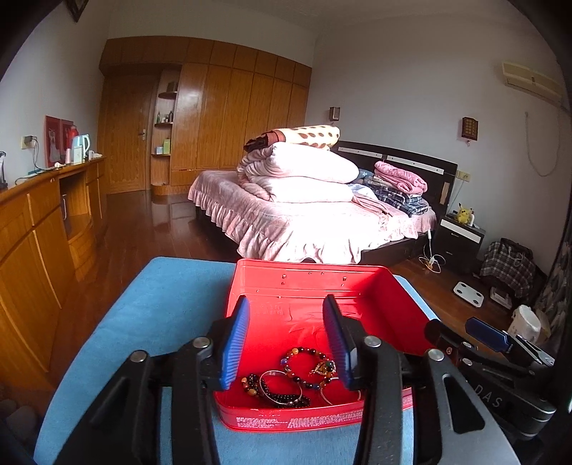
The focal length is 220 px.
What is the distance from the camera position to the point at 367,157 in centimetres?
268.9

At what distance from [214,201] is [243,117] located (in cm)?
220.3

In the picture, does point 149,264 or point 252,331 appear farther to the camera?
point 149,264

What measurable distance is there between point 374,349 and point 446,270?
223.3 cm

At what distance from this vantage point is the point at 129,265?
1239 millimetres

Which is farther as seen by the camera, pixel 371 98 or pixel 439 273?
pixel 371 98

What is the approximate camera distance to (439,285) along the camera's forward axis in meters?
1.45

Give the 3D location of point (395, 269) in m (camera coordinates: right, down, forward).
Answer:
(0.887, 0.207, 1.620)

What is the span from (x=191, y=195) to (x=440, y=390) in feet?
8.18

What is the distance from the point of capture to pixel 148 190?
313.6 centimetres

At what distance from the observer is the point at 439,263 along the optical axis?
5.785ft

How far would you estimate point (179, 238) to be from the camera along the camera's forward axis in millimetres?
1765

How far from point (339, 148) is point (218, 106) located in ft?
6.42

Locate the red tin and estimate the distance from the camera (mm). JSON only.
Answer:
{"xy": [315, 286], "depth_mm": 356}

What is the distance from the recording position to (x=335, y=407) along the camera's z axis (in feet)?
0.43

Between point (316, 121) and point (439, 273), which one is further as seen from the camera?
point (316, 121)

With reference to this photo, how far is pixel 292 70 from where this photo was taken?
9.903ft

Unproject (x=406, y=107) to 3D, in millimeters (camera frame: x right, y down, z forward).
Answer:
(1517, -1710, 2067)
